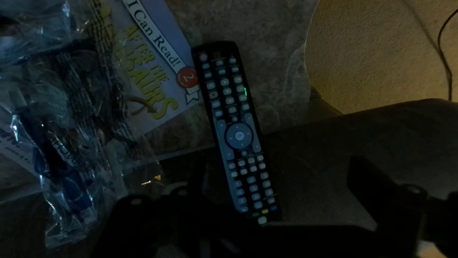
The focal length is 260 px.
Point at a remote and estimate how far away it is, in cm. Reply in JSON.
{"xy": [229, 106], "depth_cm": 26.0}
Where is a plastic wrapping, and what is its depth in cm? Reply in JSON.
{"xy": [96, 165], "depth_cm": 24.7}
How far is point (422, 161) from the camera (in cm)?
33.5
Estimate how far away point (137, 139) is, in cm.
27.3
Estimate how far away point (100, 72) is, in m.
0.234
